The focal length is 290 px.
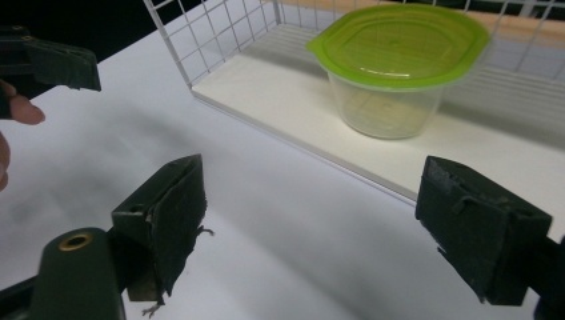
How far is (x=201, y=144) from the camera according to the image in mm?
272

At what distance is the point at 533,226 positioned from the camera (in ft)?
0.197

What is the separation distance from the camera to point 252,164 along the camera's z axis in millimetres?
245

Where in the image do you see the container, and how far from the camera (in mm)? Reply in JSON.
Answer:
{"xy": [393, 66], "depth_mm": 179}

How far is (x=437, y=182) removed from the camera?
0.275ft

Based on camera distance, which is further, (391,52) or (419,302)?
(391,52)

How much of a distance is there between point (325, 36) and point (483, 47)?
98mm

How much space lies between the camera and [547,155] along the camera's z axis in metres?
0.187

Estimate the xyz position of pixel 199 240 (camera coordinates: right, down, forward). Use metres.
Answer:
(-0.059, 0.058, 0.206)

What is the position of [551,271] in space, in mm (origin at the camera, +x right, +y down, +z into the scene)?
(56, 23, 60)

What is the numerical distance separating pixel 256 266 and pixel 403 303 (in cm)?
8.9

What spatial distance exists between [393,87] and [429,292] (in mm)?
116

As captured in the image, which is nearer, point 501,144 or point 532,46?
point 501,144

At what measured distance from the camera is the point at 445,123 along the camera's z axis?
0.717ft

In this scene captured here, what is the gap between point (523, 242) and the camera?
6.1 centimetres

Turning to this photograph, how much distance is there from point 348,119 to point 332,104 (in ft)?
0.126

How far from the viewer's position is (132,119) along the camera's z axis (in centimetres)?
31.8

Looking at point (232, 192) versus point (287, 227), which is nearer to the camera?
point (287, 227)
